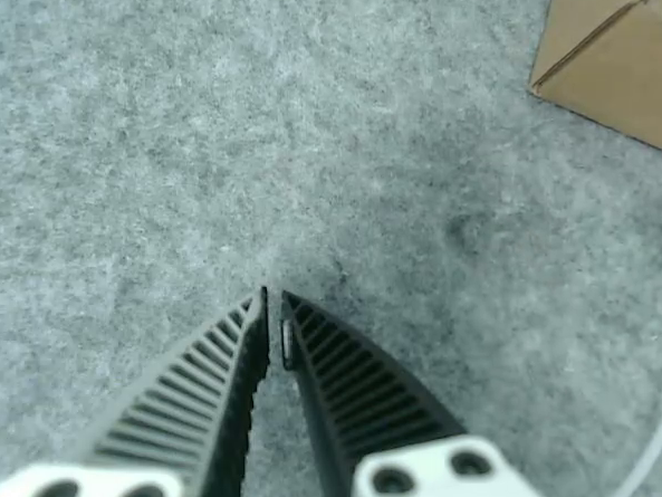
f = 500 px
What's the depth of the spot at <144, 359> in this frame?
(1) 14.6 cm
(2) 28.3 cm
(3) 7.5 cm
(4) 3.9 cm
(1) 14.6 cm

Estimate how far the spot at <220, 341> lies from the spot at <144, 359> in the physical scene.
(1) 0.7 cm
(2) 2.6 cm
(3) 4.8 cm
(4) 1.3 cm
(3) 4.8 cm

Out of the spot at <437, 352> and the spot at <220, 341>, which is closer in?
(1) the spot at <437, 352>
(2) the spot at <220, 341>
(2) the spot at <220, 341>

